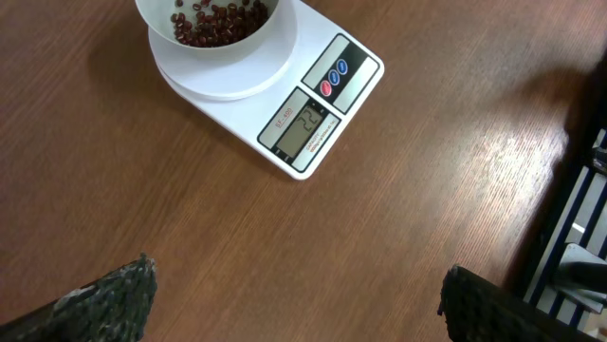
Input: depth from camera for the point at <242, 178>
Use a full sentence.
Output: The estimated depth of the point at <242, 178> from the camera is 307 mm.
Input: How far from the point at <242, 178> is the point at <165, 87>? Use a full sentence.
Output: The estimated distance from the point at <242, 178> to the point at <165, 87> is 126 mm.
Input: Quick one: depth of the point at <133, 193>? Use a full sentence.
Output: From the lens, the point at <133, 193> is about 300 mm away.
